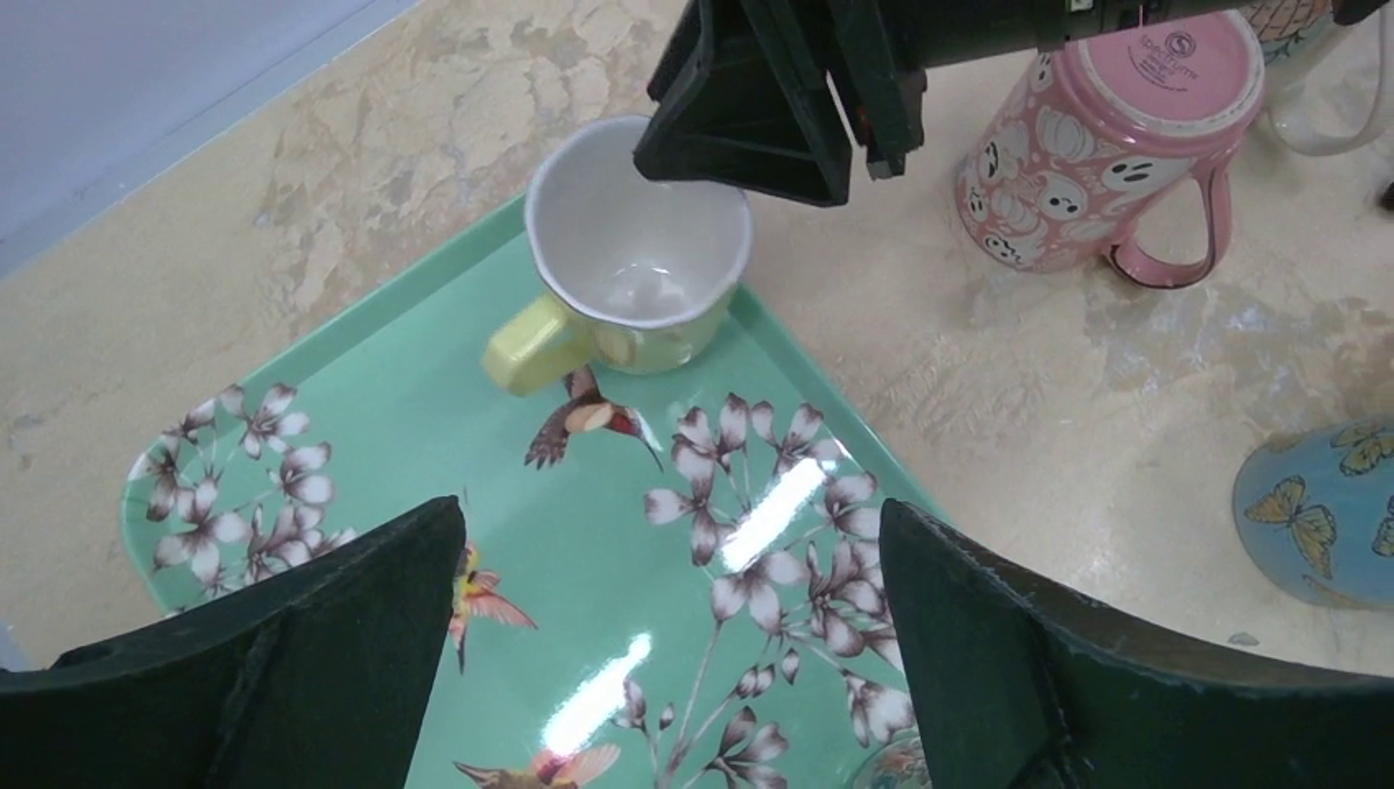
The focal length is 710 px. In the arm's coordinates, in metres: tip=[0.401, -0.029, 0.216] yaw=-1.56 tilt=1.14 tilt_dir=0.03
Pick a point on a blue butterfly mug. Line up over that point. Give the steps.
Blue butterfly mug: pixel (1324, 510)
Where the gripper would land: (701, 571)
Gap right in the picture ≈ 0.267 m
Gap up in the picture ≈ 0.021 m
Picture right, in the arm's axes = (cos(yaw), sin(yaw)) = (cos(-1.56), sin(-1.56)) = (0.011, -1.000)
Picture up, in the arm's axes = (-sin(yaw), cos(yaw)) = (1.000, 0.011)
Move = gap right * picture right + gap up * picture up = 0.267 * (0.011, -1.000) + 0.021 * (1.000, 0.011) = (0.024, -0.267) m
New position = tip + move = (0.401, -0.029) + (0.024, -0.267) = (0.425, -0.296) m
Distance to move = sqrt(0.024^2 + (-0.267)^2) = 0.268 m
Lined up before the move (within 0.02 m)? 0.268 >= 0.02, so no
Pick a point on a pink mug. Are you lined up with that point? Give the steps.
Pink mug: pixel (1085, 148)
Where the gripper would land: (701, 571)
Gap right in the picture ≈ 0.161 m
Gap up in the picture ≈ 0.163 m
Picture right, in the arm's axes = (cos(yaw), sin(yaw)) = (cos(-1.56), sin(-1.56)) = (0.011, -1.000)
Picture up, in the arm's axes = (-sin(yaw), cos(yaw)) = (1.000, 0.011)
Move = gap right * picture right + gap up * picture up = 0.161 * (0.011, -1.000) + 0.163 * (1.000, 0.011) = (0.165, -0.159) m
New position = tip + move = (0.401, -0.029) + (0.165, -0.159) = (0.566, -0.188) m
Distance to move = sqrt(0.165^2 + (-0.159)^2) = 0.229 m
Lined up (within 0.02 m)? 0.229 >= 0.02, so no
